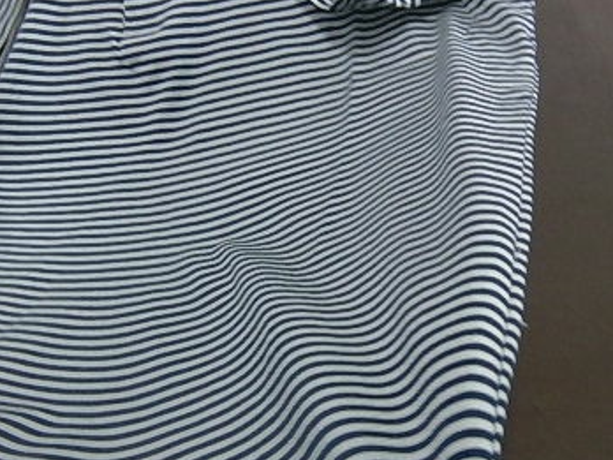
> I need the actual distance from the shirt at x=194, y=244 to the spot at pixel x=312, y=182, not the on-screen one. A rough figure will do. Use a full sentence.
Measured in 3D, the distance from the shirt at x=194, y=244 to the spot at pixel x=312, y=182 is 0.07 m.
> How far from the camera would you say the spot at pixel x=492, y=6 is? A rough figure will do. Use a full sentence.
Relative to the camera, the spot at pixel x=492, y=6 sits at a depth of 0.41 m.
> Is it more than 0.9 m from the camera to the shirt at x=194, y=244?
no
> How far from the camera would you say the spot at pixel x=55, y=212 is? A rough figure will do. Use a full sentence.
The range from the camera to the spot at pixel x=55, y=212 is 0.46 m.
> farther from camera: the spot at pixel x=13, y=434 or the spot at pixel x=534, y=436? Use a full sentence.
Comparing the spot at pixel x=534, y=436 and the spot at pixel x=13, y=434, the more distant object is the spot at pixel x=534, y=436.
> What depth would a depth sensor at the camera report for the spot at pixel x=83, y=289? A rough figure will do. Use a full sentence.
Along the camera's viewing axis, the spot at pixel x=83, y=289 is 0.42 m out.
> Checking: how far is the spot at pixel x=312, y=182 from my camera right now? A rough figure will do. Use a full sentence.
Seen from the camera, the spot at pixel x=312, y=182 lies at a depth of 0.41 m.
> What's the z-distance of the spot at pixel x=573, y=170 from the camera? A rough figure will do. Use a full sentence.
Seen from the camera, the spot at pixel x=573, y=170 lies at a depth of 0.42 m.
